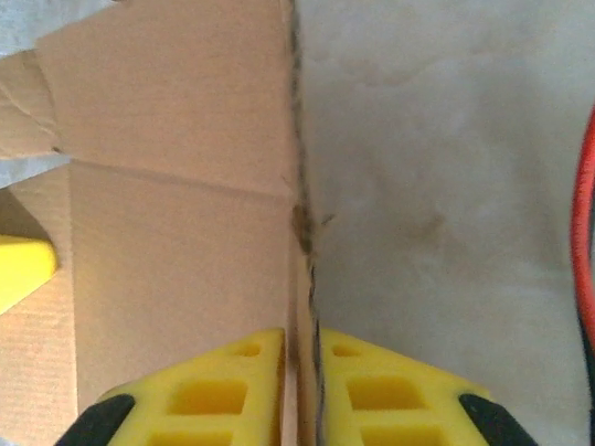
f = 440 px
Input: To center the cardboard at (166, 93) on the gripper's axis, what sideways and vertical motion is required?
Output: Move 0.044 m to the left and 0.037 m up.
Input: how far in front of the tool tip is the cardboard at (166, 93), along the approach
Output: Roughly 0.076 m.
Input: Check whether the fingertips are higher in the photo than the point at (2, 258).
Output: No.
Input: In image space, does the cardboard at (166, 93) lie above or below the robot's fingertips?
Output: The cardboard at (166, 93) appears above the robot's fingertips in the photo.
